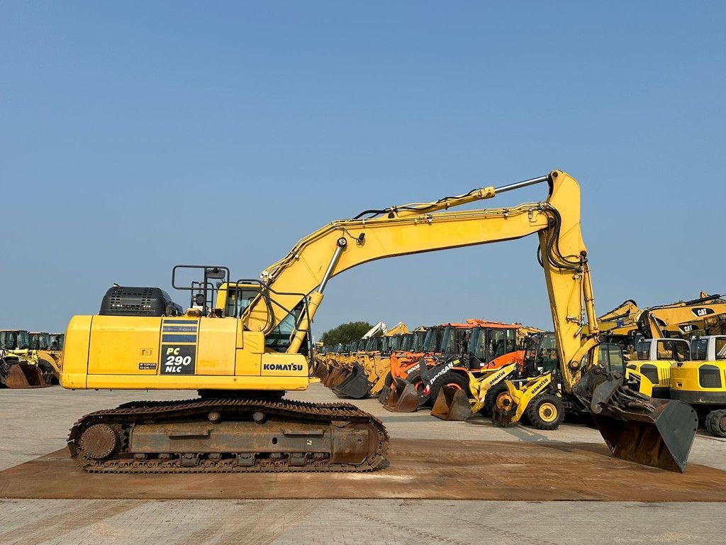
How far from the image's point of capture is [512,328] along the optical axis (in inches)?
867

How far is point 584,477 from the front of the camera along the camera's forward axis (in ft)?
33.0

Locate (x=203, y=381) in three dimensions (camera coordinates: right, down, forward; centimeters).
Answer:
(-234, 160, 978)

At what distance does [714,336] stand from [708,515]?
9437 millimetres

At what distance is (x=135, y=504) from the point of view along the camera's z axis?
7.89 meters

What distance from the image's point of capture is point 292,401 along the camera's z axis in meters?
10.7

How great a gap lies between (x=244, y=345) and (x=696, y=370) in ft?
35.8

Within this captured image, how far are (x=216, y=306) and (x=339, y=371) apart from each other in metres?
21.5

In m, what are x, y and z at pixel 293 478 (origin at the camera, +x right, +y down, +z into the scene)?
(-1.00, 2.96, 9.55)

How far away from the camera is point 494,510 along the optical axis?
7.93m

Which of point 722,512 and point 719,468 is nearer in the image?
point 722,512

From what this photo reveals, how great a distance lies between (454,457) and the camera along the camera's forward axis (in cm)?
1160

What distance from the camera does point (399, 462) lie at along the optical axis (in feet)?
36.0

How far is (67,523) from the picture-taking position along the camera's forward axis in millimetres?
7035

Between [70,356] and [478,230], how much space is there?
25.9 feet

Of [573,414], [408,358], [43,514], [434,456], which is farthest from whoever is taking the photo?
[408,358]

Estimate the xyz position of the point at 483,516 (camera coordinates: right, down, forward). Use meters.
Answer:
(1.38, 2.80, 7.65)

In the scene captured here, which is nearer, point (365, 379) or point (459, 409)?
point (459, 409)

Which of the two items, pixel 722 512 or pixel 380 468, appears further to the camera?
pixel 380 468

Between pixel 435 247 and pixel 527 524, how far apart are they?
21.6 feet

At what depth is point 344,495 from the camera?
8477mm

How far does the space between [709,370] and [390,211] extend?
8403 mm

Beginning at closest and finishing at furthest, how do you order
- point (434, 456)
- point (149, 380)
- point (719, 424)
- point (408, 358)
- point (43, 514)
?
point (43, 514) → point (149, 380) → point (434, 456) → point (719, 424) → point (408, 358)
